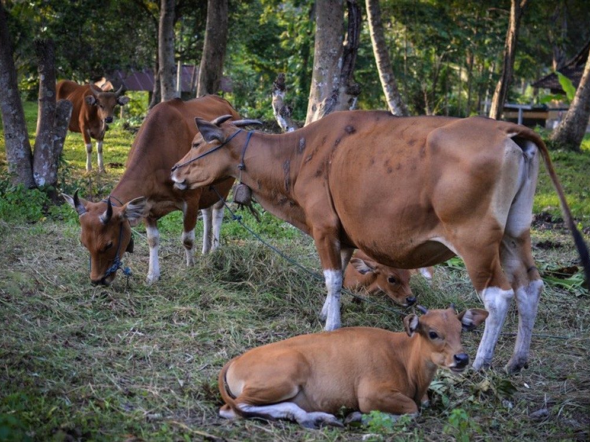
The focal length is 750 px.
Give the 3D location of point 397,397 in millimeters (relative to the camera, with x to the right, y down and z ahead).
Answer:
(711, 1225, 5146)

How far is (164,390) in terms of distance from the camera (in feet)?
17.9

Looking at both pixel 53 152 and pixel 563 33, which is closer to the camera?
pixel 53 152

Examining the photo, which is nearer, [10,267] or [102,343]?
[102,343]

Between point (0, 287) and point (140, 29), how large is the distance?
20.5m

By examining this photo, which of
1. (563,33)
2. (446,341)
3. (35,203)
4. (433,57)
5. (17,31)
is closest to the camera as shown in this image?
(446,341)

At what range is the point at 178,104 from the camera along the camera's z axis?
356 inches

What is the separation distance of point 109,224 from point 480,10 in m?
19.4

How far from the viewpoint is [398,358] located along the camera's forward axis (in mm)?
5395

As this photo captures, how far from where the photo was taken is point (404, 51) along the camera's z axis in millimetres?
24765

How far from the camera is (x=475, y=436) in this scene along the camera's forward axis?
498cm

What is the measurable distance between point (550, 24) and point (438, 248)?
34.8m

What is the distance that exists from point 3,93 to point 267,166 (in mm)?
6314

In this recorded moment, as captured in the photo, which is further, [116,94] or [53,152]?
[116,94]

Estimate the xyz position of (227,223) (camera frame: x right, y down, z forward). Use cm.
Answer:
(-97, 4, 1073)

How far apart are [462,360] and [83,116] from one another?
12860 millimetres

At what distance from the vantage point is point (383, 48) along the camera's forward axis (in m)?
15.2

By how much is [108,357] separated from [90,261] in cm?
177

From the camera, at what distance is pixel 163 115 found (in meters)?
8.63

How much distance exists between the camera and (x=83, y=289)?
7.45 meters

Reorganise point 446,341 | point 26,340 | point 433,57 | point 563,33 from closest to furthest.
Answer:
point 446,341 → point 26,340 → point 433,57 → point 563,33

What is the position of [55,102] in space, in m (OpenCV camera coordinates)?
(-3.83, -1.89, 12.04)

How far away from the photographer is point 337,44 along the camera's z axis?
37.8ft
